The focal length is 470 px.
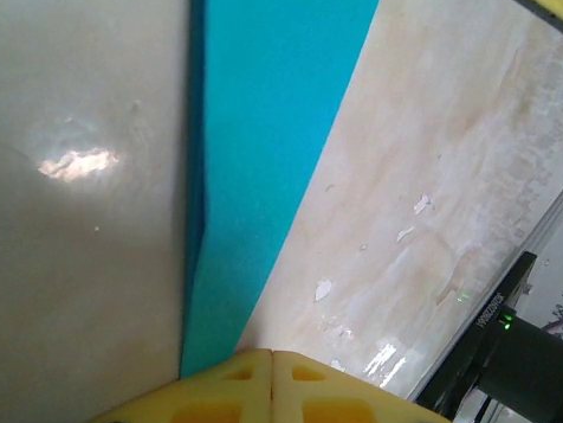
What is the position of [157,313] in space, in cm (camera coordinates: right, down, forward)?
(-1.8, 1.5, 6.6)

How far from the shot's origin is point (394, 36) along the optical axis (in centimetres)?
8.6

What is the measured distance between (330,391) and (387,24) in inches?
2.49

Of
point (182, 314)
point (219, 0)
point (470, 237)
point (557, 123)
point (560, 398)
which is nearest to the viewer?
point (219, 0)

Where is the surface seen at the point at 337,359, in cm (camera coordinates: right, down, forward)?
(1.6, 4.3, 13.7)

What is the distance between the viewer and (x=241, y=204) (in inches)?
2.72

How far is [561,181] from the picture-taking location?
1.309 ft

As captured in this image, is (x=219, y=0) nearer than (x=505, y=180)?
Yes

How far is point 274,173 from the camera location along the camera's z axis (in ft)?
0.237

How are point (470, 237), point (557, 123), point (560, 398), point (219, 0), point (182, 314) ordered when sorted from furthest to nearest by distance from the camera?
point (560, 398)
point (557, 123)
point (470, 237)
point (182, 314)
point (219, 0)

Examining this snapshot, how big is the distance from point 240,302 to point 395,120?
2.02 inches

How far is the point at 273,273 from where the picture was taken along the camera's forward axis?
87 millimetres

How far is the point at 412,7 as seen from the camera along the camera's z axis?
0.087m

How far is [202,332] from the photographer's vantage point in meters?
0.076

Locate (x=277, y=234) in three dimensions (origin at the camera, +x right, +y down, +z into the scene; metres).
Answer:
(-0.001, 0.004, 0.080)

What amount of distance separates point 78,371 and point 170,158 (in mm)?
30

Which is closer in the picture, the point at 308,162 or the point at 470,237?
the point at 308,162

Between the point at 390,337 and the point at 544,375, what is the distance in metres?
0.207

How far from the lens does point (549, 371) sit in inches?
12.42

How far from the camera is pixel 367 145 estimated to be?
0.313 ft

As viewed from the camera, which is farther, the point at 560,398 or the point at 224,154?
the point at 560,398

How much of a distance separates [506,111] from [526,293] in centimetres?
30.3

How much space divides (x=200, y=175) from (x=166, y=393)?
0.036m
